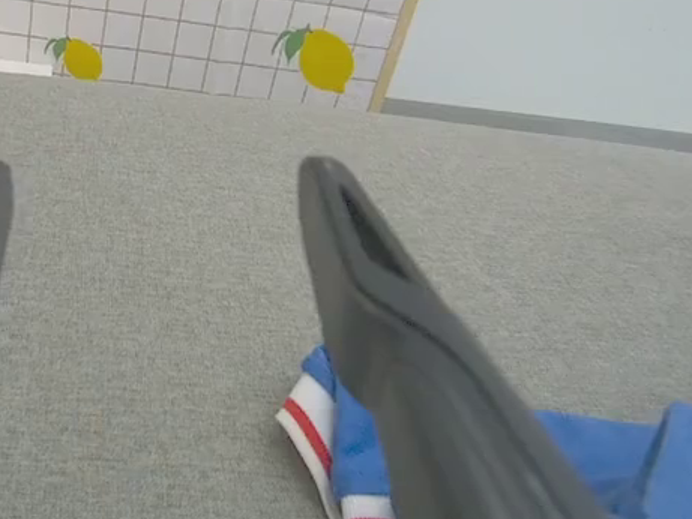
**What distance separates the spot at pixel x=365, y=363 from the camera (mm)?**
About 87 mm.

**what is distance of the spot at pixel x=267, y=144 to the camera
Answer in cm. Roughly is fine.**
About 43 cm.

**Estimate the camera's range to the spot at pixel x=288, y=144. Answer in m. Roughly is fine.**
About 0.43 m.

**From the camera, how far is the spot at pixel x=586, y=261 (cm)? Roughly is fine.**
About 42 cm.

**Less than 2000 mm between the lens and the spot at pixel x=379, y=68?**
Yes.

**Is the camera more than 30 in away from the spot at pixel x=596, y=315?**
No.

